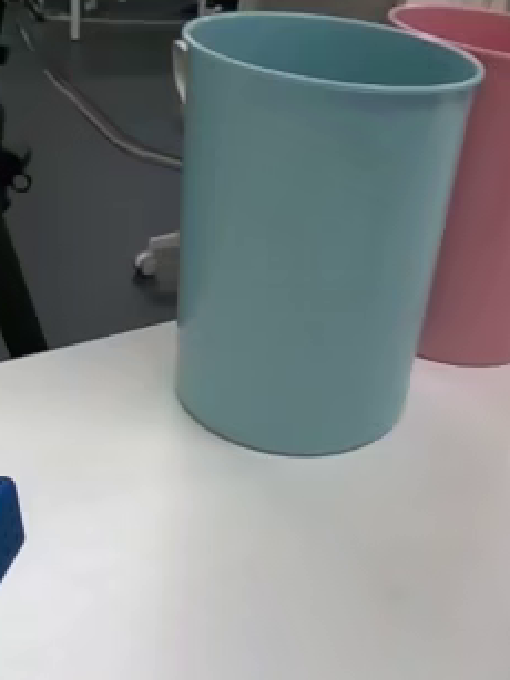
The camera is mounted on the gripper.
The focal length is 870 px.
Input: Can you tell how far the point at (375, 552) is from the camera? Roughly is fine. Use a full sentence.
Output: Seen from the camera, the point at (375, 552) lies at a depth of 0.43 m.
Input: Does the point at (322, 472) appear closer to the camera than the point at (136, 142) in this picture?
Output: yes
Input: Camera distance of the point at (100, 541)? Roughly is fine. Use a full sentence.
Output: In this image, the depth of the point at (100, 541) is roughly 0.42 m.
